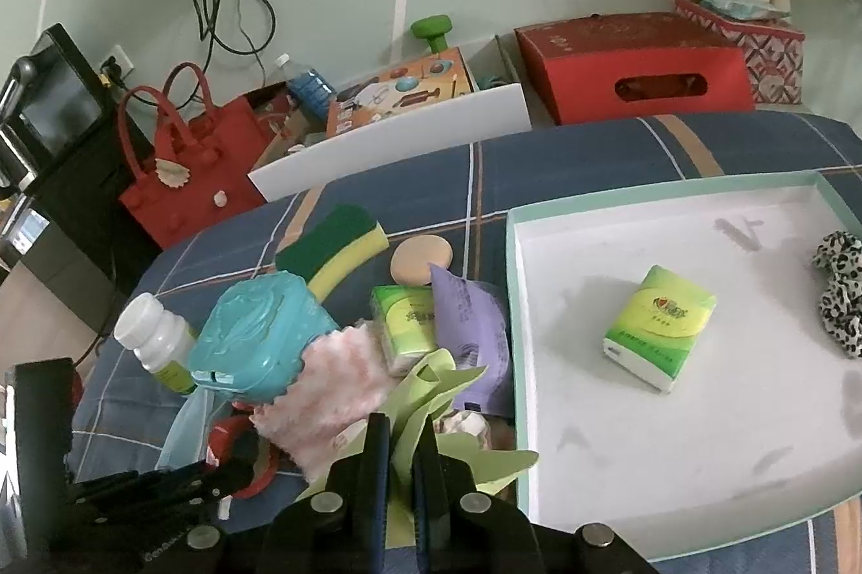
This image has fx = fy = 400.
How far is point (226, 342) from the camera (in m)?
0.224
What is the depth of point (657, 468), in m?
0.160
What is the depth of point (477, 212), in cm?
33.5
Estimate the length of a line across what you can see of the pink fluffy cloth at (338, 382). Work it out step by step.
Actual span ≈ 9.4 cm
Opposite edges: (282, 449), (377, 337)
Apparent span = √((377 - 282)² + (449 - 337)²) = 147 px
